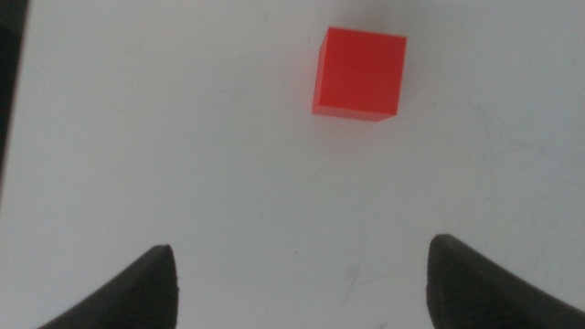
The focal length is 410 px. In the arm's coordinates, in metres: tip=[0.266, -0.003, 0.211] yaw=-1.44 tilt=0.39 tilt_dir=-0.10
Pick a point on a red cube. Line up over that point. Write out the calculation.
Red cube: at (359, 74)
Spot straight below the gripper: (276, 210)
Offset right in the image ≈ 0.051 m
Offset up in the image ≈ 0.088 m
Image right, in the arm's axes = (cos(yaw), sin(yaw)) = (cos(-1.44), sin(-1.44)) = (0.130, -0.991)
Image up, in the arm's axes = (-sin(yaw), cos(yaw)) = (0.991, 0.130)
Move = offset right × image right + offset up × image up = 0.051 × (0.130, -0.991) + 0.088 × (0.991, 0.130) = (0.094, -0.039) m
New position = tip + move = (0.266, -0.003) + (0.094, -0.039) = (0.360, -0.042) m
Distance to move = √(0.094² + (-0.039)²) = 0.102 m
Lined up before moving (within 0.02 m)? 0.102 ≥ 0.02, so no
